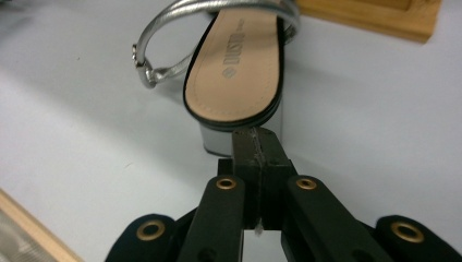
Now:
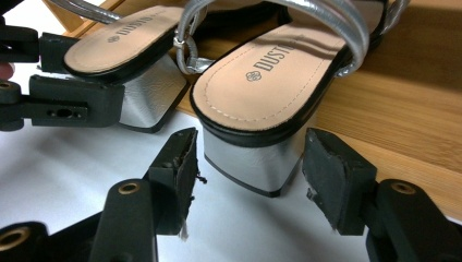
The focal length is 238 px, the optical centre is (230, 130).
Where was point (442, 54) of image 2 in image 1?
out of view
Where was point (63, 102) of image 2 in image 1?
moved
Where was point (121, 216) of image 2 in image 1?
on the gripper
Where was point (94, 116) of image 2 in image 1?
moved
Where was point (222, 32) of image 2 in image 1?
out of view
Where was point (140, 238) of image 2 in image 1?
on the gripper
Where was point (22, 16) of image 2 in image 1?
out of view
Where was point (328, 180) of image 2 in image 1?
on the gripper
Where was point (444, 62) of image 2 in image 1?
out of view
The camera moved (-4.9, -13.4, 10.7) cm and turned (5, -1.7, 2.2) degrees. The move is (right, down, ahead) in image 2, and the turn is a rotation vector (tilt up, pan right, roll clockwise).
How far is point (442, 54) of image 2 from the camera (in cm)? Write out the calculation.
In image 1: out of view, so can't triangulate
Depth by eye ≈ 16.8 cm
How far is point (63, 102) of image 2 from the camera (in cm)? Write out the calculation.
In image 1: it moved, so can't triangulate
Depth by eye ≈ 11.1 cm
